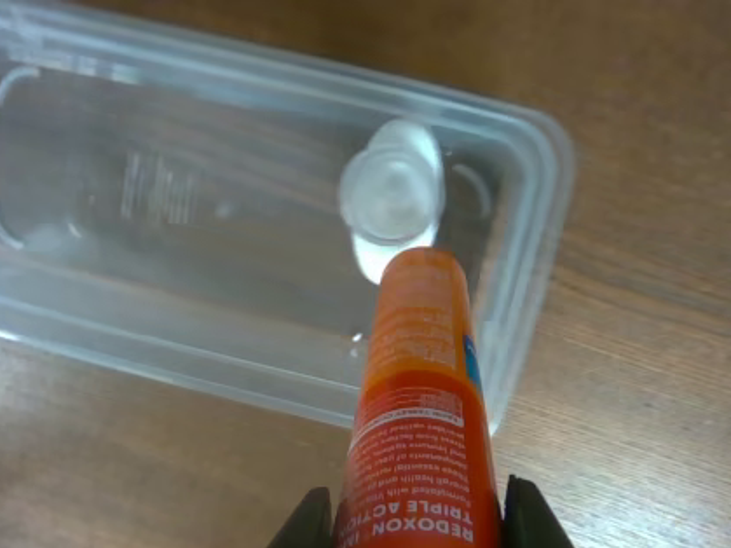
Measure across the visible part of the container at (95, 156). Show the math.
Actual size ≈ 19.7 cm
Edges: (139, 373), (219, 38)
Apparent size = √((219 - 139)² + (373 - 38)²) = 344 px
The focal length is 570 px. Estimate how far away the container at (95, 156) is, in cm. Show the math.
Distance from the camera = focal length × actual size / apparent size = 570 × 19.7 / 344 = 32.6 cm
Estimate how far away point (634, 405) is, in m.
0.316
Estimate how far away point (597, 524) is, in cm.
33.1
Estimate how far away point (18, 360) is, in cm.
34.8
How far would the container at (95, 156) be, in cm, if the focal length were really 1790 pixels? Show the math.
Distance from the camera = focal length × actual size / apparent size = 1790 × 19.7 / 344 = 102.5 cm
